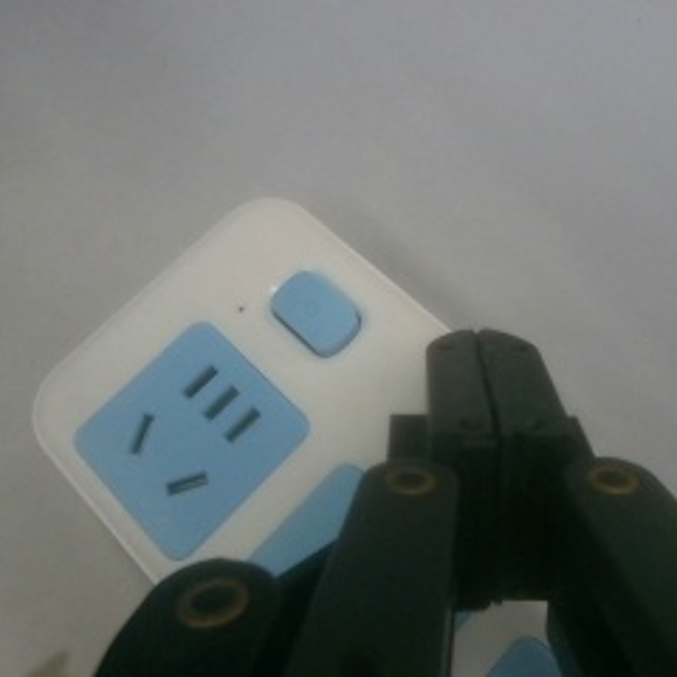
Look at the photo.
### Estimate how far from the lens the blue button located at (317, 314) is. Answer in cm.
12 centimeters

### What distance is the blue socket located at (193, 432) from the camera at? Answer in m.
0.11 meters

